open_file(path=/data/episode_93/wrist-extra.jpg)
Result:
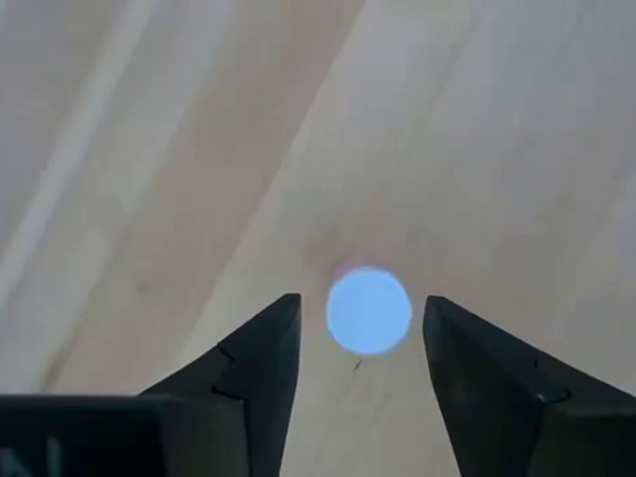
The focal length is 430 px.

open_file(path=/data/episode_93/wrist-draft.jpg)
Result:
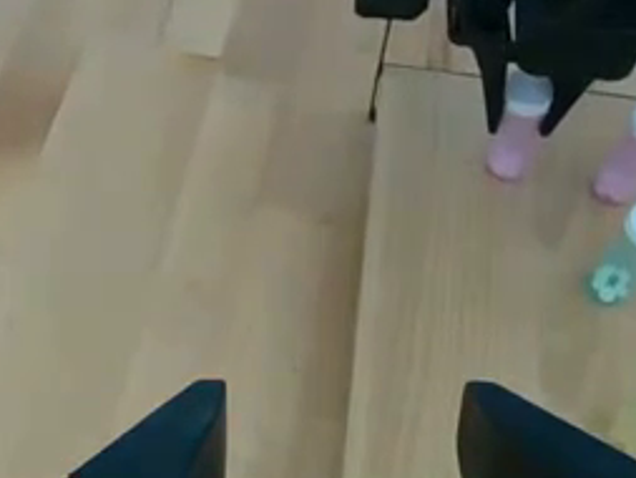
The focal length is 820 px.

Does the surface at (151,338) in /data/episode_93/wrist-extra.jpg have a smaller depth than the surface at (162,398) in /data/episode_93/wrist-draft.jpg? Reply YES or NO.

YES

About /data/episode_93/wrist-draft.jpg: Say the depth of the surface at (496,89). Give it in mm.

419 millimeters

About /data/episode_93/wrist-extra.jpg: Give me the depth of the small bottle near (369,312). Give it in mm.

130 millimeters

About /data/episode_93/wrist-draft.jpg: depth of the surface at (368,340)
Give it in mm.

412 millimeters

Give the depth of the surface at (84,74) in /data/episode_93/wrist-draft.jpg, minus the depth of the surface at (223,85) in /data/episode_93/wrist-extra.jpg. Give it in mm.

359 millimeters

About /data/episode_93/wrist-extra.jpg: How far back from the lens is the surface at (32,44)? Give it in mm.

191 millimeters

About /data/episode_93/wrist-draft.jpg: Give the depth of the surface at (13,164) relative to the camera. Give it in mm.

501 millimeters

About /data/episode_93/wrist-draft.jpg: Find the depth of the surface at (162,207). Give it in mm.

495 millimeters

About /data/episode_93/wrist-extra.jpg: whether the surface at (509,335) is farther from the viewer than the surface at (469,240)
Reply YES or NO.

NO

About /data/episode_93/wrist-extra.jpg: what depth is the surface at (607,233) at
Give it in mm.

187 millimeters

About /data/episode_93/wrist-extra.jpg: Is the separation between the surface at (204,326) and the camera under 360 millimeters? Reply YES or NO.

YES

